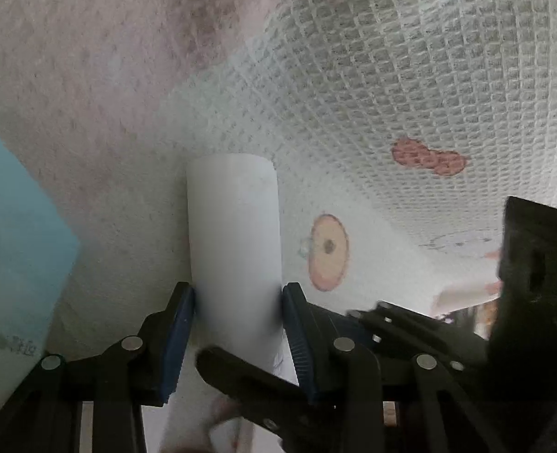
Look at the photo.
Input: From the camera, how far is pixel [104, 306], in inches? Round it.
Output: 4 in
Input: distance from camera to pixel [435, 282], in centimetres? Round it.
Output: 44 cm
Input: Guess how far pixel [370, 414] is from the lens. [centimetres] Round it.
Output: 6 cm
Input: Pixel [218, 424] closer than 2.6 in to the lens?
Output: No
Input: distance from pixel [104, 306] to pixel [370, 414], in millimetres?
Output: 119 mm
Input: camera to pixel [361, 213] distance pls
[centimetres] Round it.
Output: 26 cm
